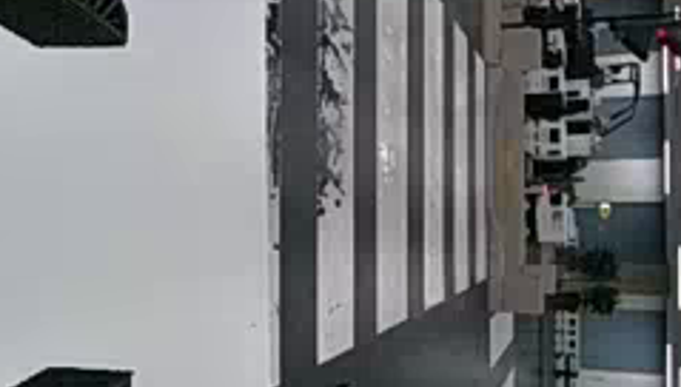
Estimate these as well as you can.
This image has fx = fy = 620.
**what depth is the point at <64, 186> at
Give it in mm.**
419mm.

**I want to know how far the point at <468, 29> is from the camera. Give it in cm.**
556.8cm.

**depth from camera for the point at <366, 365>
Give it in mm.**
3053mm.

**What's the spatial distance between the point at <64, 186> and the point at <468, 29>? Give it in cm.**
552.0cm.

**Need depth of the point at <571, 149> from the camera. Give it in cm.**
938.3cm.

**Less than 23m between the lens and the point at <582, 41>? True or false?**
True.

